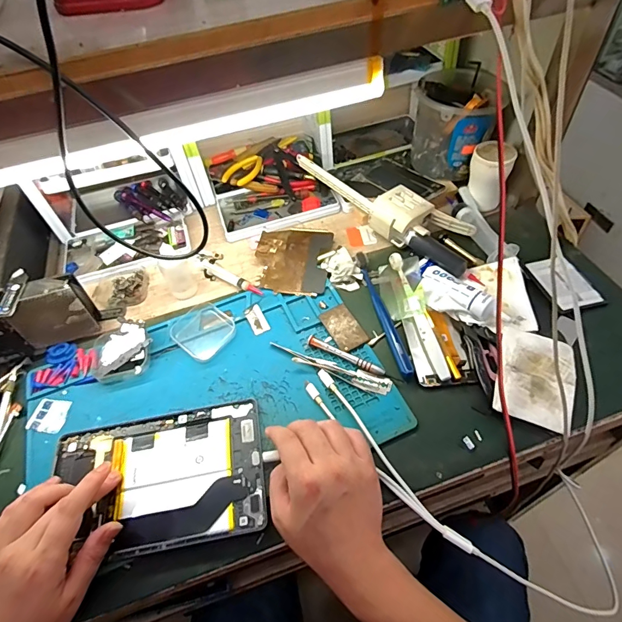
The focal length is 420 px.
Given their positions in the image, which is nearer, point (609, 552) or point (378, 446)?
point (378, 446)

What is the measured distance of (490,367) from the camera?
1.449ft

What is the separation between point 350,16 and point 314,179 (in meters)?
0.324

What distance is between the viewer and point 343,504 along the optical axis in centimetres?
33.2

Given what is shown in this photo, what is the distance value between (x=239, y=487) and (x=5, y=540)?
0.614 ft

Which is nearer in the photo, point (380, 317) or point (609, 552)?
point (380, 317)

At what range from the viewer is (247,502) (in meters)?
0.379

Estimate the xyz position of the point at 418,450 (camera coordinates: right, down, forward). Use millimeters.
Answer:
(104, 135, 402)

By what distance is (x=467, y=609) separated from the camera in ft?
1.701

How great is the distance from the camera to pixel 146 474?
402mm

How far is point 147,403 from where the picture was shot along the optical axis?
1.496 ft

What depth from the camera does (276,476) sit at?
371 mm

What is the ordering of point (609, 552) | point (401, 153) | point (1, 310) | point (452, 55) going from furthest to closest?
point (609, 552), point (401, 153), point (452, 55), point (1, 310)

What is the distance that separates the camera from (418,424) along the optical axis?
1.370ft

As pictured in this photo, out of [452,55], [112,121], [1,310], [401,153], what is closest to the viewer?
[112,121]

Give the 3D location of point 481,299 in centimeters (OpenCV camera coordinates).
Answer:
(19.2, -1.3, 46.7)

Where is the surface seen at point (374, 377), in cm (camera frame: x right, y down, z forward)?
(6.9, 7.3, 45.1)

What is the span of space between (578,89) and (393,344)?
0.361 metres

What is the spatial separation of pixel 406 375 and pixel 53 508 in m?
0.345

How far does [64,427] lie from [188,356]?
0.146 metres

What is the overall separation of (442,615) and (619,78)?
1.276 meters

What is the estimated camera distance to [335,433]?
374mm
